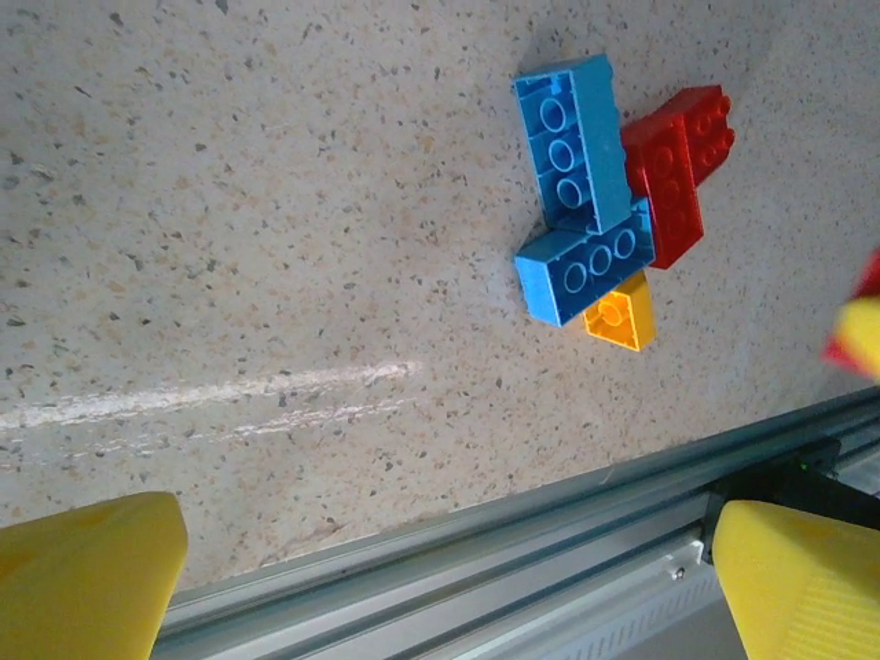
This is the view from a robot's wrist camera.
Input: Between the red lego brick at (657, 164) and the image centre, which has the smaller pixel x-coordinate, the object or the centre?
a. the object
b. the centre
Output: b
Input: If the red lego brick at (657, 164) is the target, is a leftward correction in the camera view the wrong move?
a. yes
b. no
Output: a
